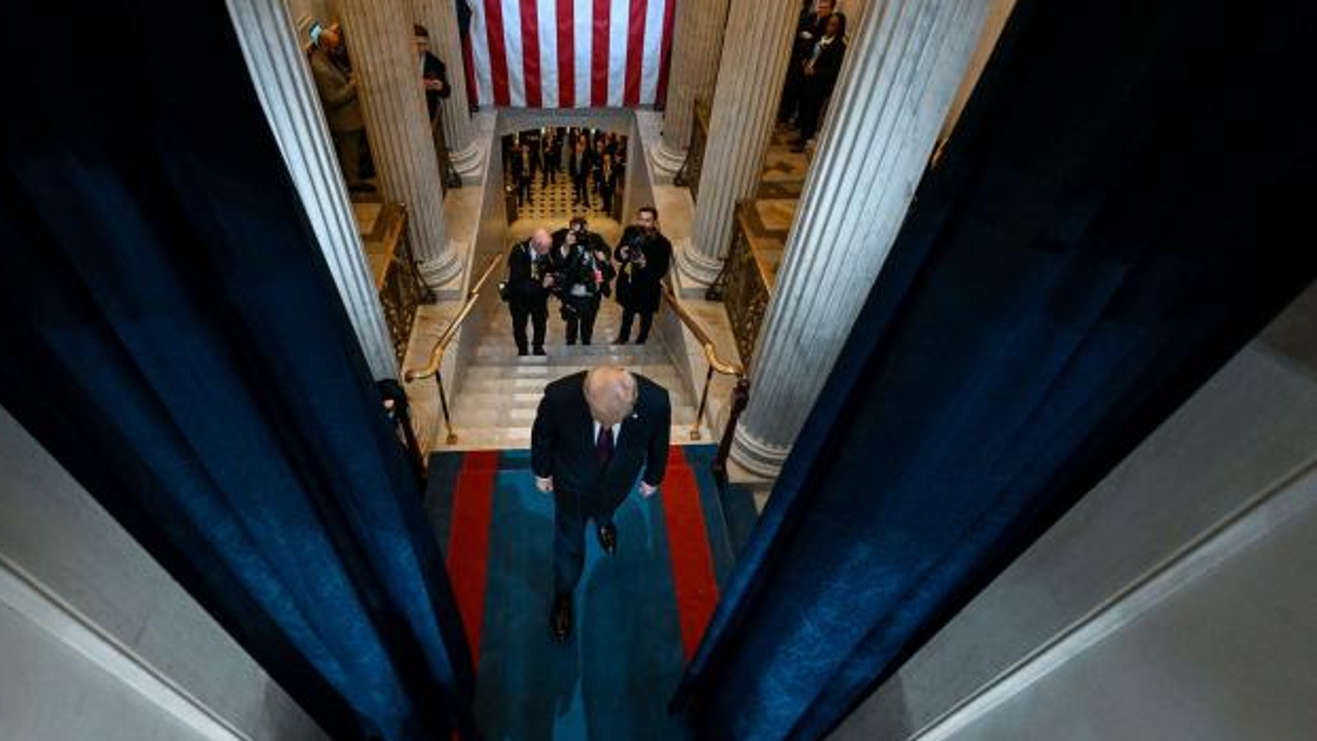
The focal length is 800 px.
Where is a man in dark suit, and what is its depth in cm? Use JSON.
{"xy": [596, 462], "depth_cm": 444.4}
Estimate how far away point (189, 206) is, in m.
2.469
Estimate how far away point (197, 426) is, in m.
2.727
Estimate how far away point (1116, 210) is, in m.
2.372
